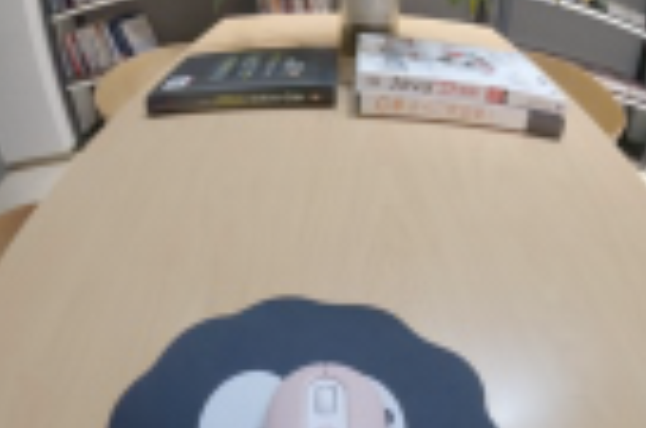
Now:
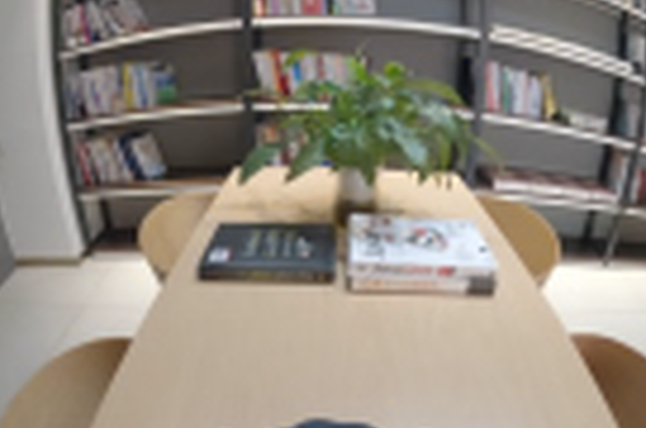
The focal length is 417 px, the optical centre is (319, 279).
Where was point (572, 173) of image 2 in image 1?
[608, 66]
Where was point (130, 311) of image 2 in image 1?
hidden
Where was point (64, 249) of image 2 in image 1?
[54, 145]
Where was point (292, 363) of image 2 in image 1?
[257, 208]
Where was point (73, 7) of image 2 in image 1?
out of view
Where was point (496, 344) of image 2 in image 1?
[578, 200]
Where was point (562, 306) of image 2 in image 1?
hidden
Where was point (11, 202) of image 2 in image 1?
out of view
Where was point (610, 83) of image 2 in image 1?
out of view
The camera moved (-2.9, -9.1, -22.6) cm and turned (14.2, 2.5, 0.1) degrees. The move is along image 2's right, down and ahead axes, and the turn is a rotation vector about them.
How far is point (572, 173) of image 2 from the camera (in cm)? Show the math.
In image 1: (608, 66)
Lens distortion: too large to triangulate
Depth by eye ≈ 233.3 cm
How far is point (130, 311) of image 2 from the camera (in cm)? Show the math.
In image 1: hidden, so can't triangulate
Depth by eye ≈ 200.4 cm
